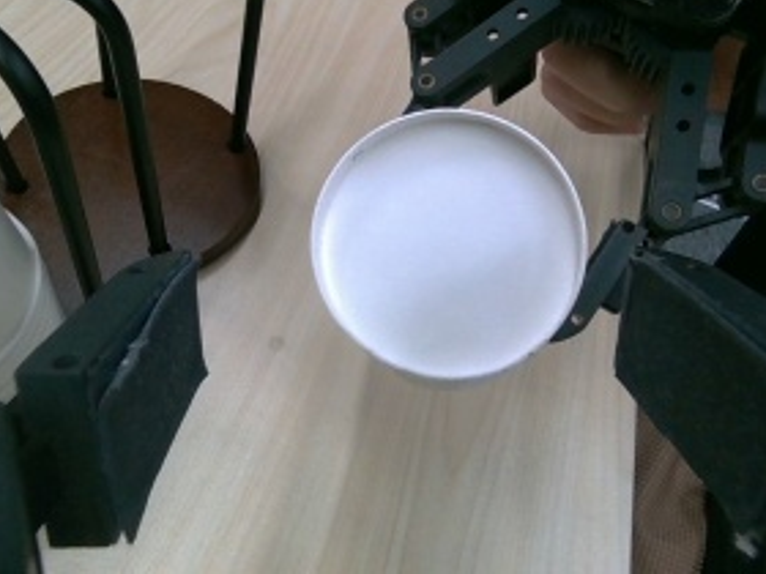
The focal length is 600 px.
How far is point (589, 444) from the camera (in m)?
0.23
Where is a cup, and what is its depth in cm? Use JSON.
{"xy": [447, 217], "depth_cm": 11.9}
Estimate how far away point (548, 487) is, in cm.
22.2
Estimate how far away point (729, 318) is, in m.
0.07
